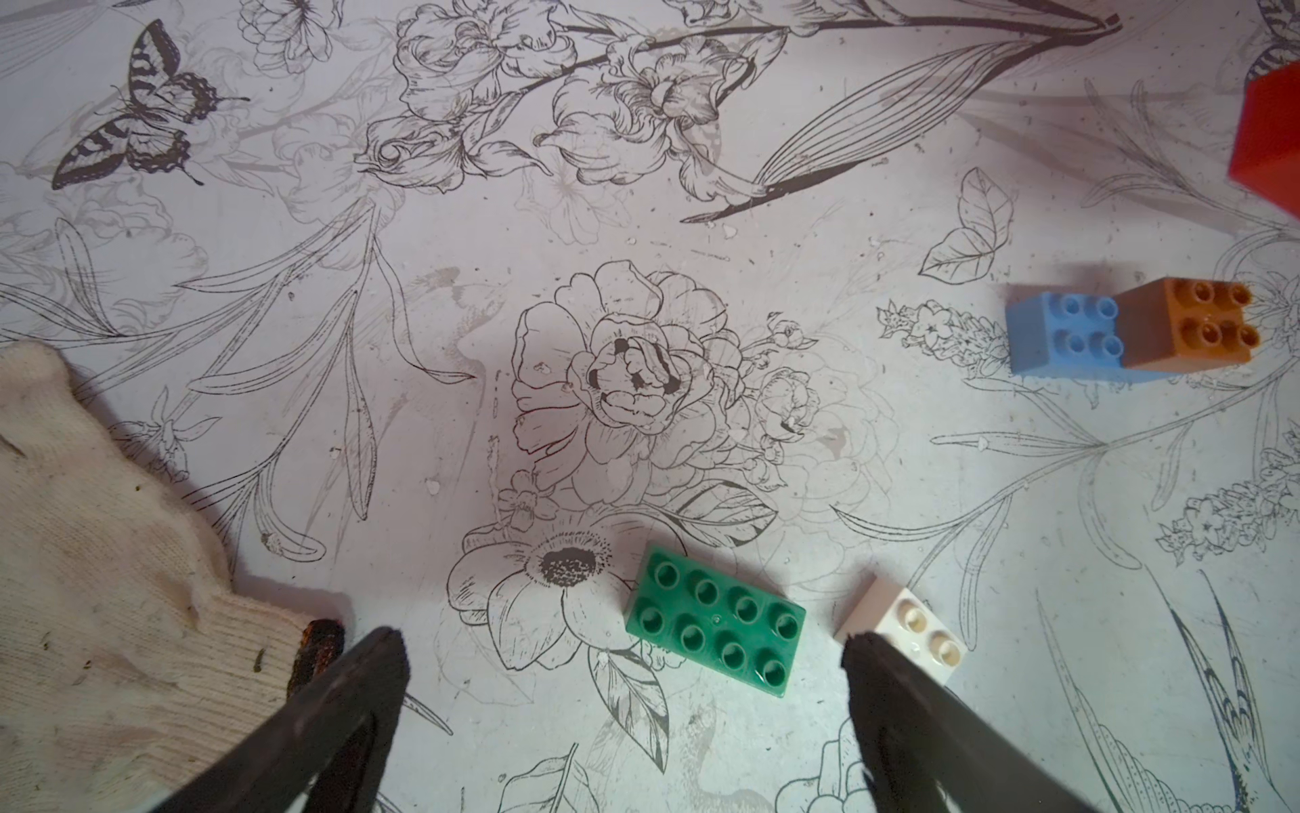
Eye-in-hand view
Operator: Sharing only one half of the picture, left or right, which half would mostly leave out the blue brick @ 1063,337?
Robot: Left
Operator: To help a person at the camera spot the blue brick @ 1063,337, should I tell them it's left or right of the green brick @ 733,628?
Robot: Right
